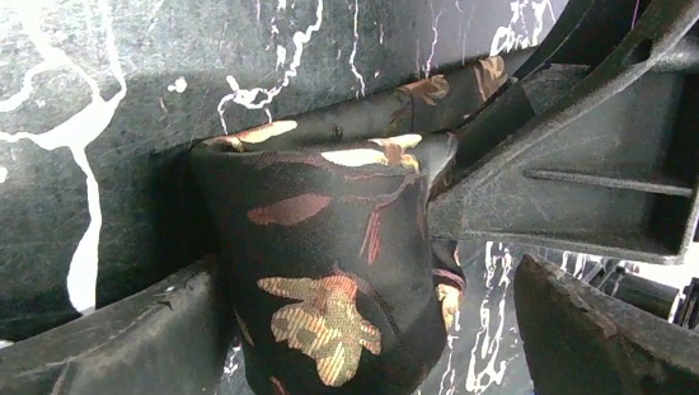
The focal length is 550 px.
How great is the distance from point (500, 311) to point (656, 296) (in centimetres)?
25.5

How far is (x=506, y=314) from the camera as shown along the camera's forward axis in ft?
1.09

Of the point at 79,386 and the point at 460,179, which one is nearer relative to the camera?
the point at 79,386

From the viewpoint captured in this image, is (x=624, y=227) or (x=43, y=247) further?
(x=624, y=227)

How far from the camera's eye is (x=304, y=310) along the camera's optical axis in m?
0.12

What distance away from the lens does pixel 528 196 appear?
6.58 inches

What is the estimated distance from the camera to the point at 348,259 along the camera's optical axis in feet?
0.38

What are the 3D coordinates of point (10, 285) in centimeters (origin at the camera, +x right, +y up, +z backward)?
(-6.7, -1.7, -11.1)

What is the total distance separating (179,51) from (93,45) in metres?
0.02

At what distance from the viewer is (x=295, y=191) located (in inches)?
4.45

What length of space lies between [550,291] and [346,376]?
48 mm

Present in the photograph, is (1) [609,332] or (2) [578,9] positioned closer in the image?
(1) [609,332]

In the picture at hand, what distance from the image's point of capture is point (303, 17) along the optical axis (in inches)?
6.01

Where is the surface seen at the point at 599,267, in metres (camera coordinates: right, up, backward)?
(0.232, -0.065, -0.496)

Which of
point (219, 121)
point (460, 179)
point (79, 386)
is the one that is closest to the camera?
point (79, 386)

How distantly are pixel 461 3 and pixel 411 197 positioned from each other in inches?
4.65

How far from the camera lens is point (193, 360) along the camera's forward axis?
0.12 m

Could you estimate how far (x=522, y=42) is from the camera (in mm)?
263

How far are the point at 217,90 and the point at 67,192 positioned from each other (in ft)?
0.14

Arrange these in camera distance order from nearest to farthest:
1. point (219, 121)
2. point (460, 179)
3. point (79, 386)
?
1. point (79, 386)
2. point (219, 121)
3. point (460, 179)

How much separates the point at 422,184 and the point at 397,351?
0.04 meters

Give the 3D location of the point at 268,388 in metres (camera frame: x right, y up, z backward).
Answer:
(-0.018, -0.044, -0.127)

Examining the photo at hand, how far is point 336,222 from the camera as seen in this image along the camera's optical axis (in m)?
0.12
